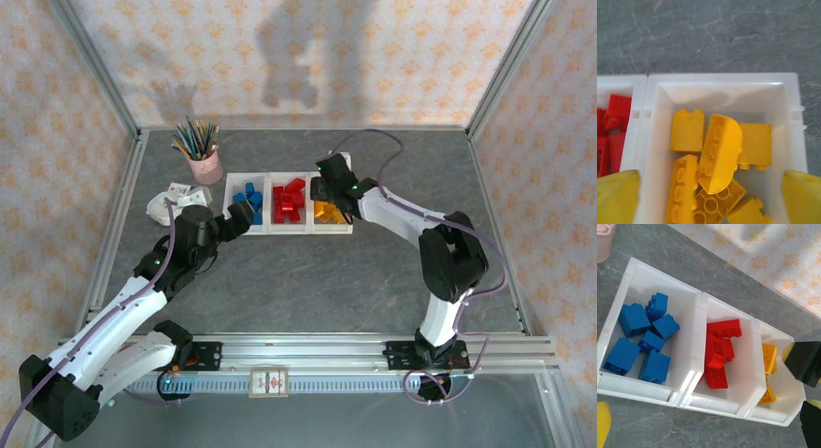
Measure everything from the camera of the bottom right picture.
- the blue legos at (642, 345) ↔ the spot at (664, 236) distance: 12 in
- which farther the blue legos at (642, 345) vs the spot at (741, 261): the spot at (741, 261)
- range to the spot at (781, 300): 26 in
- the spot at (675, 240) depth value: 19 in
